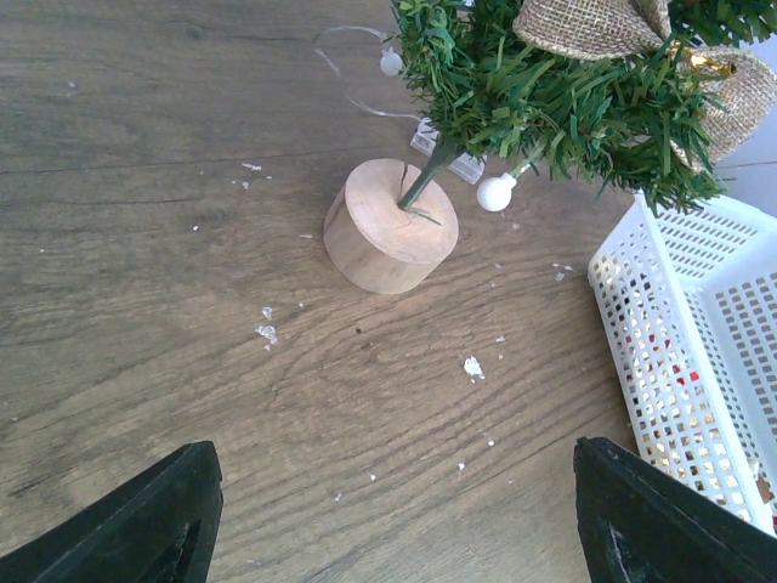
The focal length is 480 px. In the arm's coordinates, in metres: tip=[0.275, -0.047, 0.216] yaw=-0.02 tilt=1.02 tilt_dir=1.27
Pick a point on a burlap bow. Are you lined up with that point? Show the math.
Burlap bow: pixel (595, 24)
Spot straight below the gripper: (240, 532)
Gap right in the image ≈ 0.066 m
Gap up in the image ≈ 0.151 m
Image right, in the arm's axes = (cos(yaw), sin(yaw)) = (cos(-0.02), sin(-0.02)) = (1.000, -0.020)
Image up, in the arm's axes = (-sin(yaw), cos(yaw)) = (0.020, 1.000)
Move = gap right × image right + gap up × image up = 0.066 × (1.000, -0.020) + 0.151 × (0.020, 1.000) = (0.069, 0.150) m
New position = tip + move = (0.275, -0.047) + (0.069, 0.150) = (0.344, 0.103) m
Length of the move = √(0.069² + 0.150²) = 0.165 m
Lined up (within 0.02 m)? 0.165 ≥ 0.02, so no
